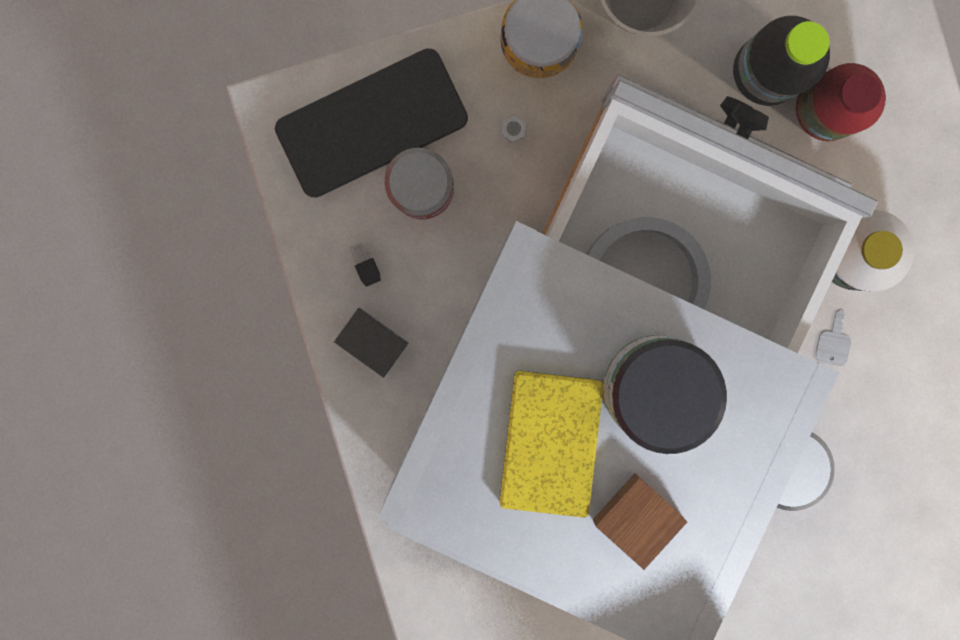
Let me know whether the block located at [371, 342] is farther from the camera than 4 m. Write 1 for yes and 0 for no. 0
Distance from camera: which is greater, pixel [591, 405] or the nut located at [519, 122]? the nut located at [519, 122]
Check the photo: how much farther is pixel [356, 83] than pixel [420, 457]? 0.32 m
How long would a straight line from the bottle located at [876, 254] to pixel [294, 119] be? 0.49 m
What's the z-distance of the sponge located at [551, 444] from the camera? 1.53 m
Quick one: depth of the bottle located at [876, 254]? 1.75 m
